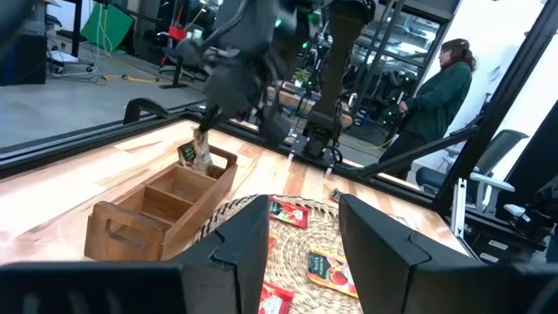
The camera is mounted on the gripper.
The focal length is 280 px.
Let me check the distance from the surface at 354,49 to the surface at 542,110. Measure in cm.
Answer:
262.8 centimetres.
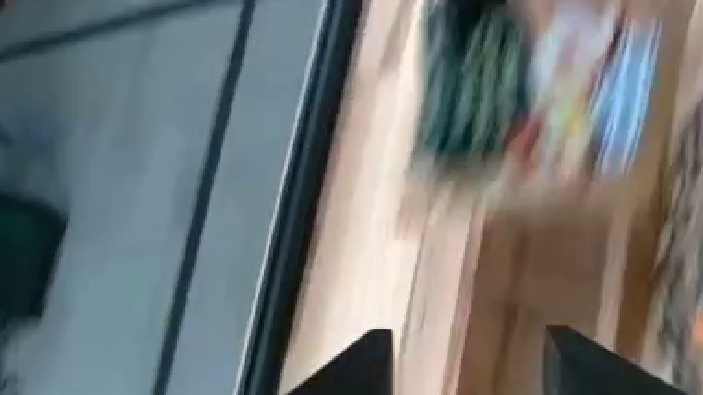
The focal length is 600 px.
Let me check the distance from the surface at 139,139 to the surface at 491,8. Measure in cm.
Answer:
242.3 centimetres.
